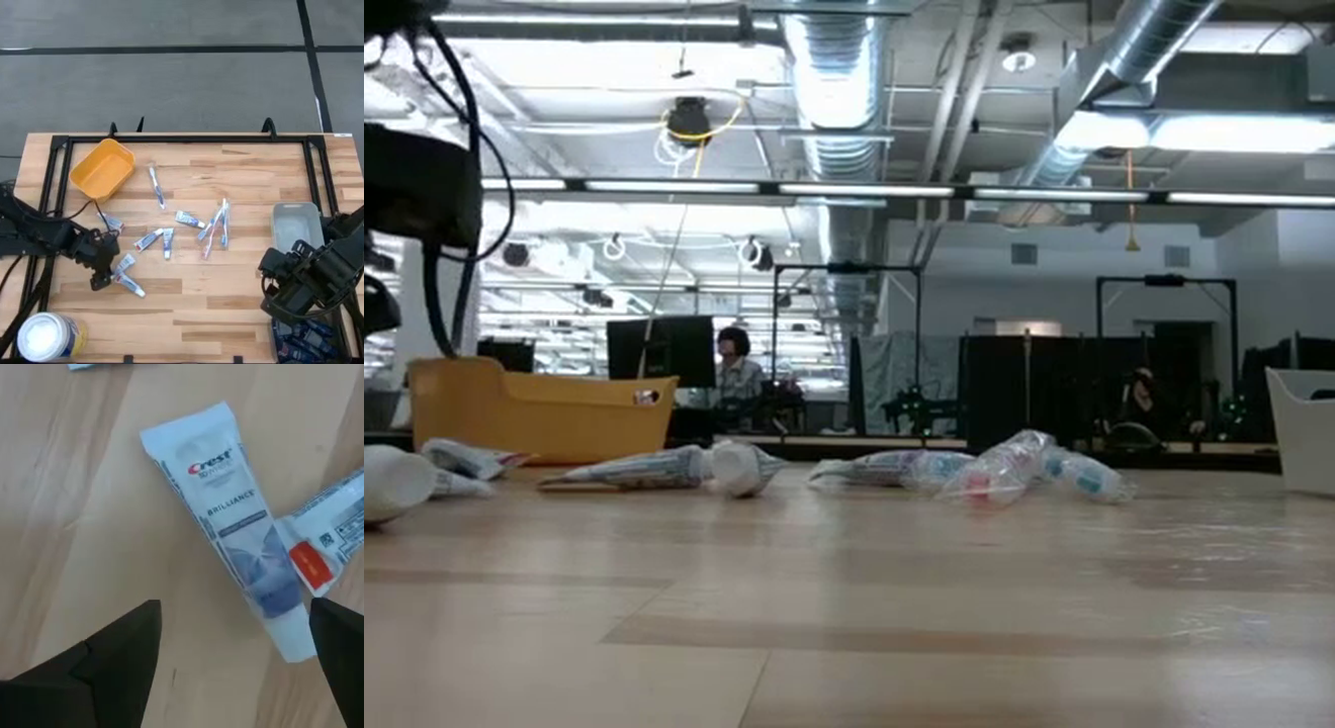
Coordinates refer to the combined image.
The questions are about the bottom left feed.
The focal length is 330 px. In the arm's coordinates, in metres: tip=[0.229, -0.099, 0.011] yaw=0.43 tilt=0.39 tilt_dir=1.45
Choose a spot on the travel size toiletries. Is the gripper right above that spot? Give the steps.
Travel size toiletries: at (232, 530)
Spot straight below the gripper: (219, 592)
Gap right in the picture ≈ 0.001 m
Gap up in the picture ≈ 0.026 m
Picture right, in the arm's axes = (cos(yaw), sin(yaw)) = (cos(0.43), sin(0.43)) = (0.909, 0.417)
Picture up, in the arm's axes = (-sin(yaw), cos(yaw)) = (-0.417, 0.909)
Move = gap right · picture right + gap up · picture up = 0.001 · (0.909, 0.417) + 0.026 · (-0.417, 0.909) = (-0.010, 0.024) m
New position = tip + move = (0.229, -0.099) + (-0.010, 0.024) = (0.219, -0.075) m
Length of the move = √((-0.010)² + 0.024²) = 0.026 m
Lined up (within 0.02 m)? 0.026 ≥ 0.02, so no
